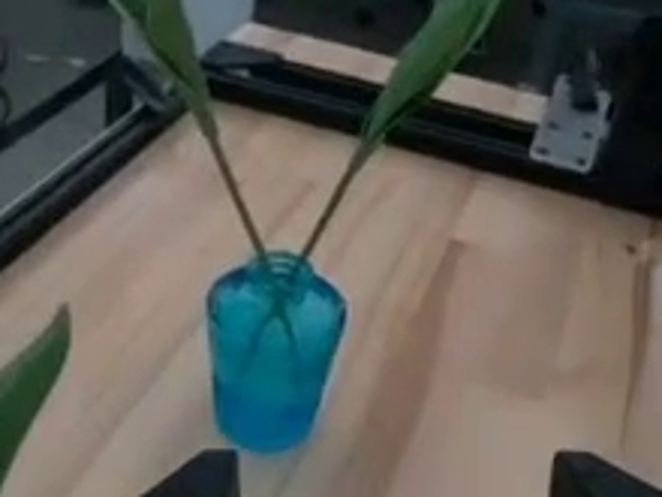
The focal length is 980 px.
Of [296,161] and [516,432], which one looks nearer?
[516,432]

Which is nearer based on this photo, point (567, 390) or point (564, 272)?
point (567, 390)

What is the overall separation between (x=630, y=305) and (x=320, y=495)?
0.292 metres

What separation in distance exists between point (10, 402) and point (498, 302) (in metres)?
0.525

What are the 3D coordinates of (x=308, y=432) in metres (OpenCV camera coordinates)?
(-0.012, 0.099, 0.515)

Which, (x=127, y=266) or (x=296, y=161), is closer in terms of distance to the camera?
(x=127, y=266)

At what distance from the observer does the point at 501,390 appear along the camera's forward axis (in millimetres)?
571

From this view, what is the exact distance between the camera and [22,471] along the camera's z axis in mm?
472

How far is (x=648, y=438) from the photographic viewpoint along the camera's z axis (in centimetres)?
55.4

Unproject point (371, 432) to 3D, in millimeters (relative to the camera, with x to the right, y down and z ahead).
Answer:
(22, 101, 527)

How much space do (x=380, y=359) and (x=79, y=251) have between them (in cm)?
21.1

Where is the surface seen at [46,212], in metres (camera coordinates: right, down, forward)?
(-0.190, -0.023, 0.652)

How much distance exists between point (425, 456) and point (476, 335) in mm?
119

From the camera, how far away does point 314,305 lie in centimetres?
48.3

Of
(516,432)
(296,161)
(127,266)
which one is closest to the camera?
(516,432)

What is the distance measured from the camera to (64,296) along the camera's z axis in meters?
0.594

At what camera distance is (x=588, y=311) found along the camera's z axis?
654 millimetres

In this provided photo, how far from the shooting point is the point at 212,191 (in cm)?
72.1

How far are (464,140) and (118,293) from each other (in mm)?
339

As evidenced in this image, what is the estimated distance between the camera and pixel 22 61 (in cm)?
279.7

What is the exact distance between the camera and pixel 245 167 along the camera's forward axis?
29.85 inches

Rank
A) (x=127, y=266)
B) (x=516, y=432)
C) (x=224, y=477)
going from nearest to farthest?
(x=224, y=477) → (x=516, y=432) → (x=127, y=266)

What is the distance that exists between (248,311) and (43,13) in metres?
2.857
